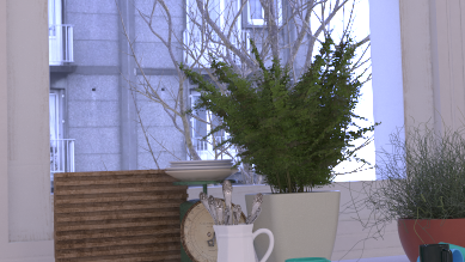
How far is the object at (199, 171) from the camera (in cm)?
231.8
